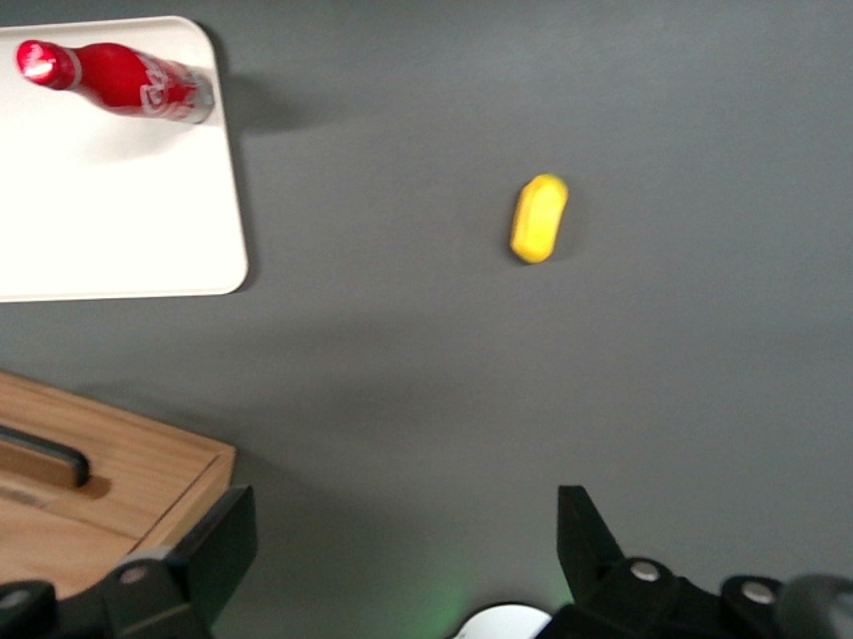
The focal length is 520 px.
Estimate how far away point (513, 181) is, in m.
0.507
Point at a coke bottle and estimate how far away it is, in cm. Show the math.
Position in the image: (117, 79)
Edges: (104, 110), (125, 45)
Apparent span = √((125 - 104)² + (110 - 45)²) = 68 px
Actual span ≈ 5.2 cm
Depth = focal length · actual span / apparent span = 520 · 5.2 / 68 = 39.8 cm
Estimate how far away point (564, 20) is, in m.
0.462
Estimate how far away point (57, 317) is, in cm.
58.0
